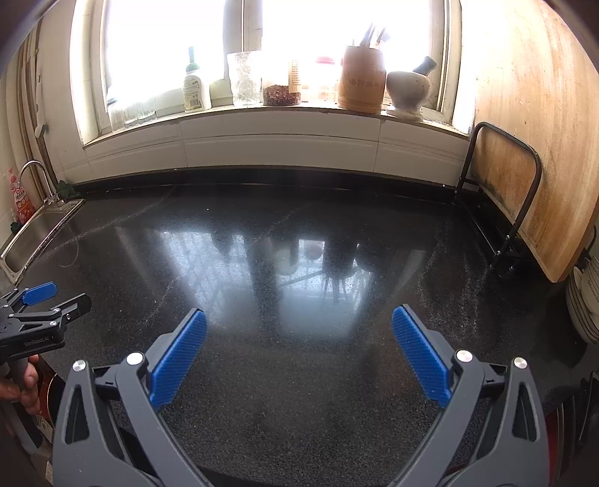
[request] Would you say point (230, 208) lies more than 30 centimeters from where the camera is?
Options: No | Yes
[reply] Yes
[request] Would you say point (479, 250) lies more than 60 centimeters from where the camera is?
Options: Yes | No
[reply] No
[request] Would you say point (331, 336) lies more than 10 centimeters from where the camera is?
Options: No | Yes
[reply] Yes
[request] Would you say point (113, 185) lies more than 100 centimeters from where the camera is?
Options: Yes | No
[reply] No
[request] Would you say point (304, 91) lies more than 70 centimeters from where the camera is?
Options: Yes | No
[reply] No
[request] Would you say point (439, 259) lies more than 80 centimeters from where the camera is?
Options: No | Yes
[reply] No
